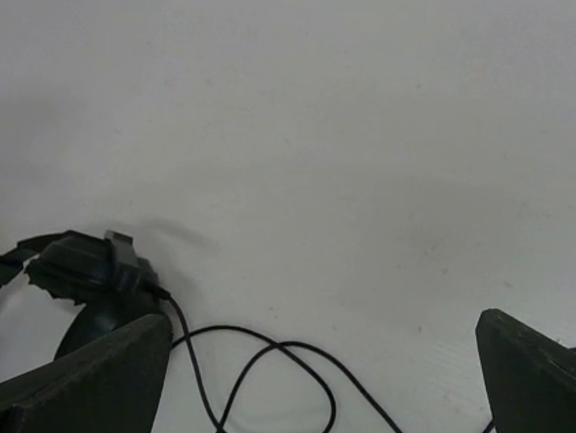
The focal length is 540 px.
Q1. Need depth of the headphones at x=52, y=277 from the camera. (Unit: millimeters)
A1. 388 mm

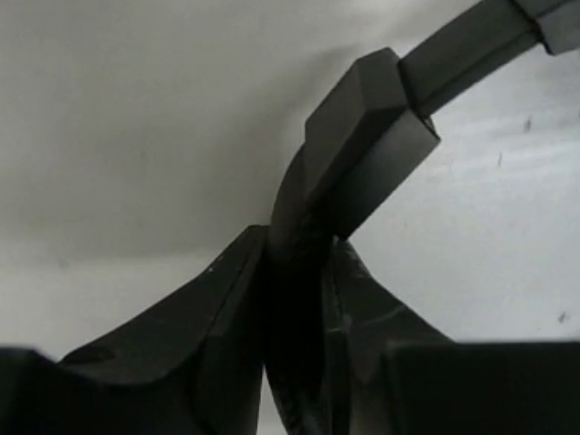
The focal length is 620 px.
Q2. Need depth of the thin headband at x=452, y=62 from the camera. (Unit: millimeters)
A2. 103 mm

